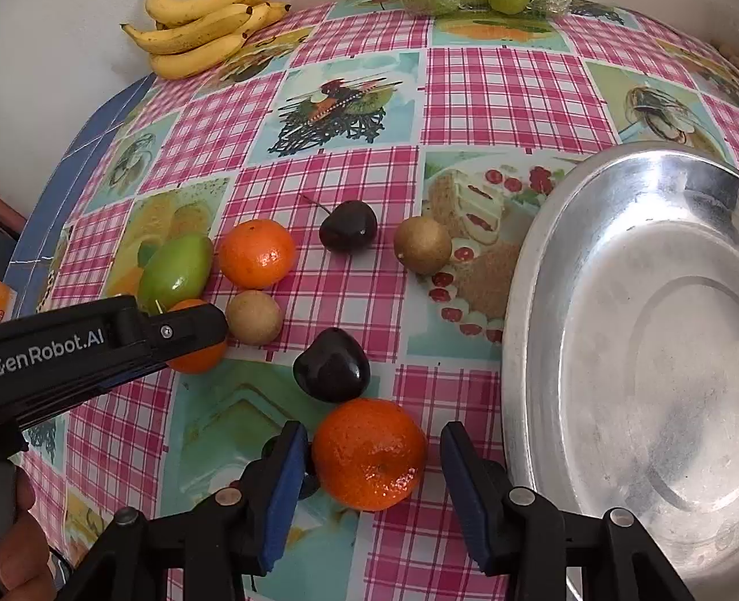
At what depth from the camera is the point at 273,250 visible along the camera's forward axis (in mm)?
156

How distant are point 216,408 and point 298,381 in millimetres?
59

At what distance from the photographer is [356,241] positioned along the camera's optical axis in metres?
0.16

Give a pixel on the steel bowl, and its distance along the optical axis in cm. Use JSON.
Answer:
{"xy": [520, 302], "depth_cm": 10.9}

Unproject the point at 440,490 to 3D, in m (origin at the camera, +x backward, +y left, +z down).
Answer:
(-0.121, -0.028, 0.074)

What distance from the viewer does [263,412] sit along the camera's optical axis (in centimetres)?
15.2

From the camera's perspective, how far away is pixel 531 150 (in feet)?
0.56

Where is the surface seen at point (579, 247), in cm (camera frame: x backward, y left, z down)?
(-13.1, -9.0, -2.5)

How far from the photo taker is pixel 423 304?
0.501 feet

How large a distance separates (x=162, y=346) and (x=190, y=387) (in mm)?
63

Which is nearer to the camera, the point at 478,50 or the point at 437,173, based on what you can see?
the point at 437,173

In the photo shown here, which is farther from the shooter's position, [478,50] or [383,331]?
[478,50]

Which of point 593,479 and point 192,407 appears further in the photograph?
point 192,407

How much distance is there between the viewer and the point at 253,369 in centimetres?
16.2

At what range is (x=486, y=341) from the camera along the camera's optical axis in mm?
139

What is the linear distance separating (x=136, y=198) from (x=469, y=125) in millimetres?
275

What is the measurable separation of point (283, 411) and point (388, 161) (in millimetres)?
143

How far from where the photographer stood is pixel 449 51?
8.78 inches
